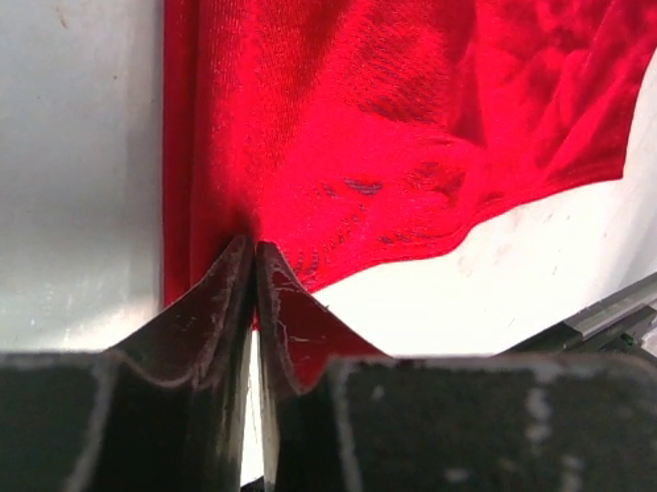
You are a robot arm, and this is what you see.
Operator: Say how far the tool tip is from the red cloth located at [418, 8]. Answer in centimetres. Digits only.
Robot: 7.7
